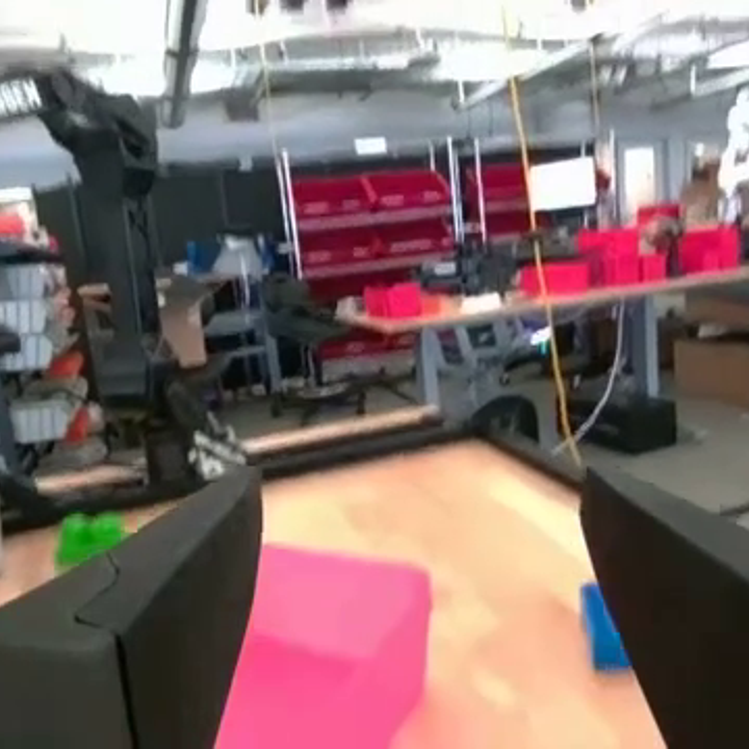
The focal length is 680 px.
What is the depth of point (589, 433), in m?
3.286
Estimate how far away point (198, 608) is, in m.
0.076
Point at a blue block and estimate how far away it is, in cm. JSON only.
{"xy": [600, 643], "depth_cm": 38.6}
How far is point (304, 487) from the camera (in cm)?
73.2
